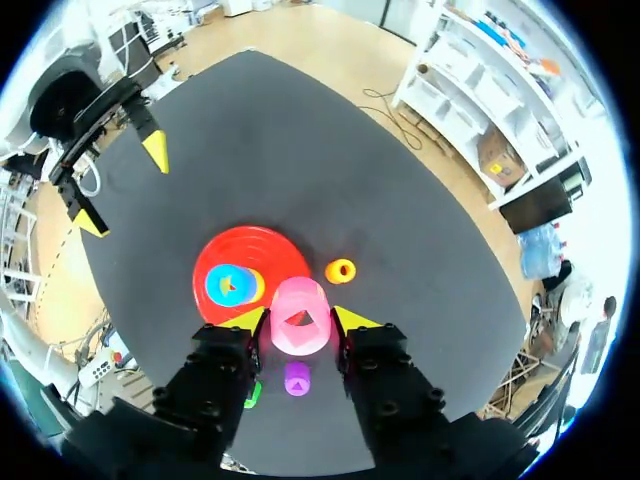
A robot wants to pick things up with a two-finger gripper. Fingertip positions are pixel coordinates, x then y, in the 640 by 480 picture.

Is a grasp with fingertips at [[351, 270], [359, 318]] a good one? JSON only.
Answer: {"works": false, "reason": "finger_hits_object"}

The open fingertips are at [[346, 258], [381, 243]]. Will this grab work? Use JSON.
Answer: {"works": false, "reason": "finger_hits_object"}

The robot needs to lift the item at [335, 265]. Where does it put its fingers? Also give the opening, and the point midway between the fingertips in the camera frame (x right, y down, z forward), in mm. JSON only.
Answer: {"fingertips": [[334, 254], [341, 289]], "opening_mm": 49, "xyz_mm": [41, 52, 280]}

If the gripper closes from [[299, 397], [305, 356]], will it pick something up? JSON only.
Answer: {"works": true}

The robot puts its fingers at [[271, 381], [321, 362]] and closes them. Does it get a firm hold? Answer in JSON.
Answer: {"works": true}

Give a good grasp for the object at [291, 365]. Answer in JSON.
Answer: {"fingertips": [[277, 376], [317, 377]]}

